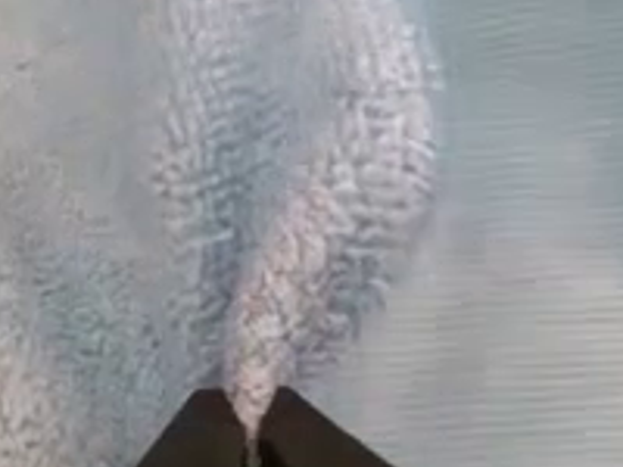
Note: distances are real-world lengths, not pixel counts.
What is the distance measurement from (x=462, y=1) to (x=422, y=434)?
7.9 cm

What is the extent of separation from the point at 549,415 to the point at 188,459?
3.95 inches

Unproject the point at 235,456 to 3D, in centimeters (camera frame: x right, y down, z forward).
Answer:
(-0.7, 1.9, 8.5)

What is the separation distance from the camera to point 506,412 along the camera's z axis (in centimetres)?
16.9

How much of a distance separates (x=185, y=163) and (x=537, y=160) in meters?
0.071

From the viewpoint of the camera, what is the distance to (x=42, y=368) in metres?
0.142

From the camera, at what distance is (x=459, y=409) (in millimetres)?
167

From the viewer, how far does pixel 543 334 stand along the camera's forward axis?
174 millimetres

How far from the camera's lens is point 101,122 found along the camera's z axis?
14.7 cm

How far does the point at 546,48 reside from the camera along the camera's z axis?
19.1 cm

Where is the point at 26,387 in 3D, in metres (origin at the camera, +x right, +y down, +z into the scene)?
(-0.042, 0.023, 0.142)

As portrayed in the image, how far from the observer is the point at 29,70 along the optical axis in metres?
0.154

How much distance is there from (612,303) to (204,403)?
100 millimetres

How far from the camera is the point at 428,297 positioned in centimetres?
17.1

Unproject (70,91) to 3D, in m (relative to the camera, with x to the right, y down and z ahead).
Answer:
(-0.037, -0.022, 0.150)

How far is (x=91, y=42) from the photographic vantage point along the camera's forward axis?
0.151 metres
